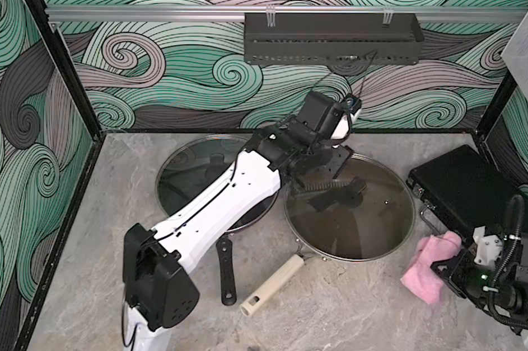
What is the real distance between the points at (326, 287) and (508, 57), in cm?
71.4
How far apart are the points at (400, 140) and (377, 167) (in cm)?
23.0
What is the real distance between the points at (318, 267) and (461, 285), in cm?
32.5
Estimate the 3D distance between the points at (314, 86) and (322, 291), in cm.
57.3
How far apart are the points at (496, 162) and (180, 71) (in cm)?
96.7
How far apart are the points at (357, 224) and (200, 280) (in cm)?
48.6
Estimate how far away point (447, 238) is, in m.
0.825
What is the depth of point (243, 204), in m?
0.550
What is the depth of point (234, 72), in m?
1.130
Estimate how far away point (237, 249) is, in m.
0.982
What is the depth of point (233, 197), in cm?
53.4
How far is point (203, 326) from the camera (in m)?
0.863
